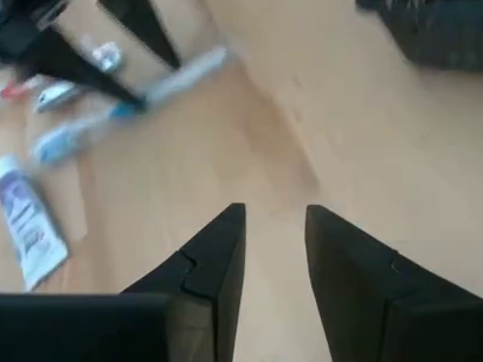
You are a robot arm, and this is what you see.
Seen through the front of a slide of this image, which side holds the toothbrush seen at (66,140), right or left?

left

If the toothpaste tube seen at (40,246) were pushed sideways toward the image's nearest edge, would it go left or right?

left

